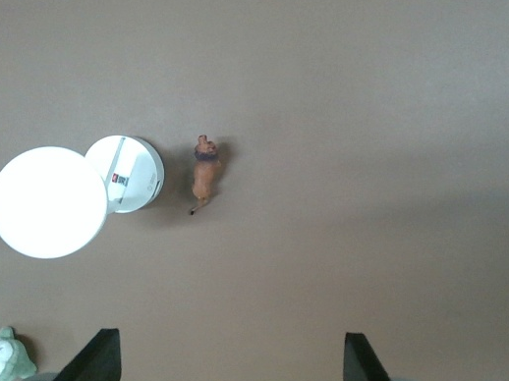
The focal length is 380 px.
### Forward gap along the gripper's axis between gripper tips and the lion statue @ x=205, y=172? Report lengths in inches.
15.3

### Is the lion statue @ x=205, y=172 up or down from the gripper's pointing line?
up

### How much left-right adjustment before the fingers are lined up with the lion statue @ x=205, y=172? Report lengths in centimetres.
left 6.3

